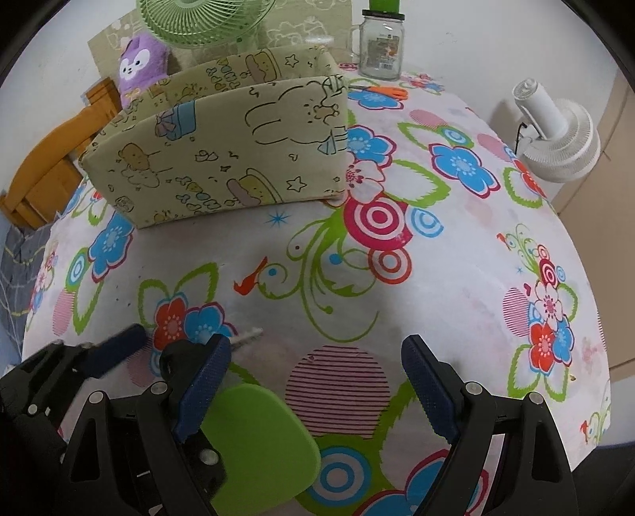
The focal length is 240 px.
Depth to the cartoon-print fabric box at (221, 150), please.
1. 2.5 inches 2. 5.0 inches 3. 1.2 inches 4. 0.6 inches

2

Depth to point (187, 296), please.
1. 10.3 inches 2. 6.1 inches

2

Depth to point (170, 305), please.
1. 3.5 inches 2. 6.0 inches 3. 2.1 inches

2

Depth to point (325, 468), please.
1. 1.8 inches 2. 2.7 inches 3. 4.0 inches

3

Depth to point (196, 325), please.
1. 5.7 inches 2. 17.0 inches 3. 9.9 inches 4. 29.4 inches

1

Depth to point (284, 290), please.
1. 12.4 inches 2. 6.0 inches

2

